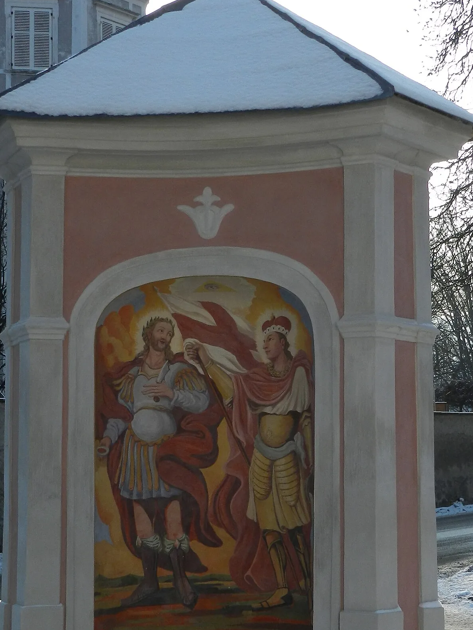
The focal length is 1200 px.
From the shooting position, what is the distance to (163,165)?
22.5 feet

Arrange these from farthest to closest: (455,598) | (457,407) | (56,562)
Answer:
(457,407), (455,598), (56,562)

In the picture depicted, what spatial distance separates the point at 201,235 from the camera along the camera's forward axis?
6841 mm

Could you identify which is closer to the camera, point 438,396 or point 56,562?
point 56,562

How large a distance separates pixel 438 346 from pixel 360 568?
40861 millimetres

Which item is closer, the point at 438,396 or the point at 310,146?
the point at 310,146

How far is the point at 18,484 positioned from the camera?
6895 mm

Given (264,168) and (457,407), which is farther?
(457,407)

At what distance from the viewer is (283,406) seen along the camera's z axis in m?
6.89

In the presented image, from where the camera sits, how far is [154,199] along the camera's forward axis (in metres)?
6.89

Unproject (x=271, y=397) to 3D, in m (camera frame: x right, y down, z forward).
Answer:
(0.20, 0.48, 6.91)

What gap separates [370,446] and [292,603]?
1062 millimetres

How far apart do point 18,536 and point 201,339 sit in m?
1.54

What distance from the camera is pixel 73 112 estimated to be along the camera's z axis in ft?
21.8

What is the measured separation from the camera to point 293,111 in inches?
254

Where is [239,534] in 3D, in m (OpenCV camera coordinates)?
(0.02, 1.28, 6.92)

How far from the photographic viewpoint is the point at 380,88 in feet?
21.0

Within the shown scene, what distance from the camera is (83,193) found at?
6.90 m

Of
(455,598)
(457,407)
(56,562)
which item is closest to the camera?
(56,562)

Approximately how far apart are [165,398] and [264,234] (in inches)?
44.2

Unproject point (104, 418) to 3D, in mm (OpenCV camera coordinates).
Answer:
(-767, 600, 6956)

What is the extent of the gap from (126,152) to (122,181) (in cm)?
19

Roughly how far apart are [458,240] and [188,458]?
11.0 m
